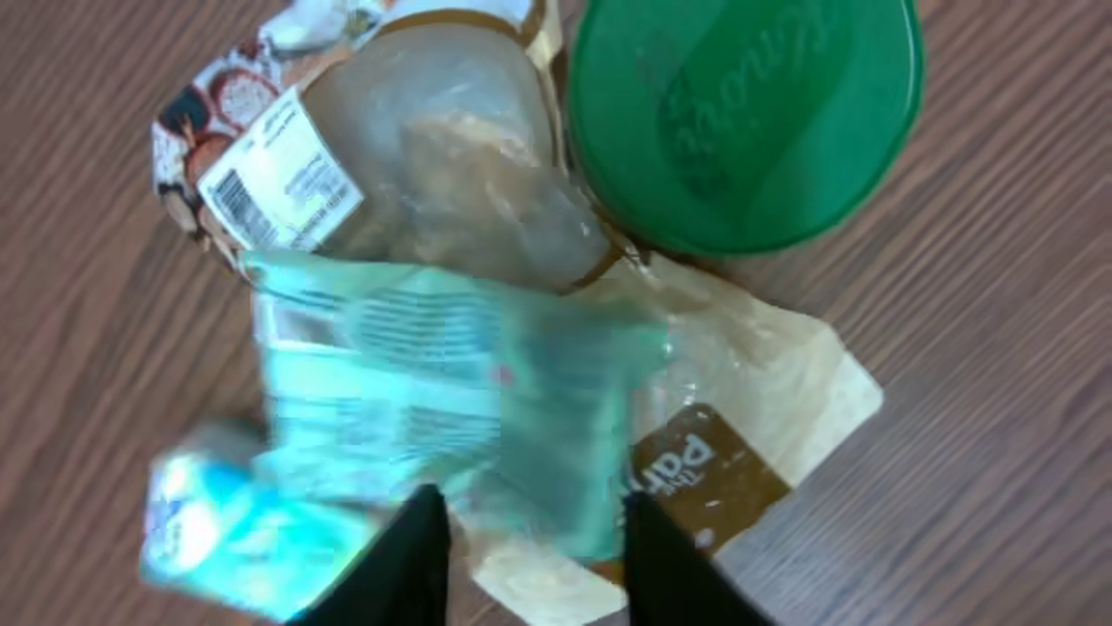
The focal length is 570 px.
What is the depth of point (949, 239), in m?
0.19
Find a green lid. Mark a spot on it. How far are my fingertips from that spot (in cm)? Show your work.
Where the fingertips would meet: pixel (549, 517), depth ≈ 9.5 cm
Green lid: pixel (749, 113), depth ≈ 10.9 cm
Ahead = object depth - fingertip depth = 10.9 - 9.5 = 1.4 cm
Right of the fingertips ≈ 3.9 cm
Down from the fingertips ≈ -7.3 cm
Straight-line distance = √(ahead² + right² + down²) = √(1.4² + 3.9² + (-7.3)²) = 8.4 cm
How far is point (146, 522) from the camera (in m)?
0.22
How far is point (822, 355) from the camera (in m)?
0.17
